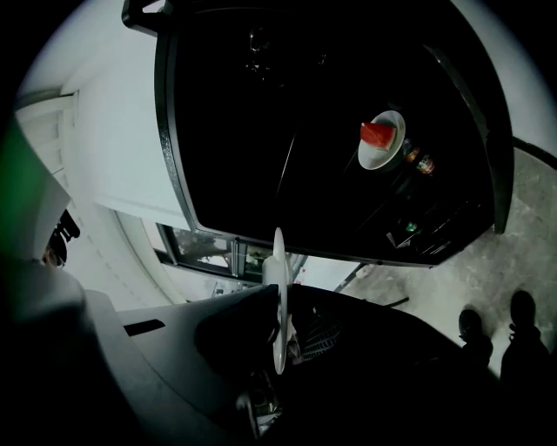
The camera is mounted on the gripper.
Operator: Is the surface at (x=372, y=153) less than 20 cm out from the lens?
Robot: nope
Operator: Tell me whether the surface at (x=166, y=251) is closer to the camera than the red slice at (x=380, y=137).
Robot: nope
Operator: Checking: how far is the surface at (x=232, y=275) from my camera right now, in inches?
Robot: 54.4 in
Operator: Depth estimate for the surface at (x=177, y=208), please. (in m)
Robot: 0.613 m
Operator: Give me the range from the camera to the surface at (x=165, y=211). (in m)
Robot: 0.614 m
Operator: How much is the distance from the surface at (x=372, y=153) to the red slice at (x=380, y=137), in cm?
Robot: 6.2 cm
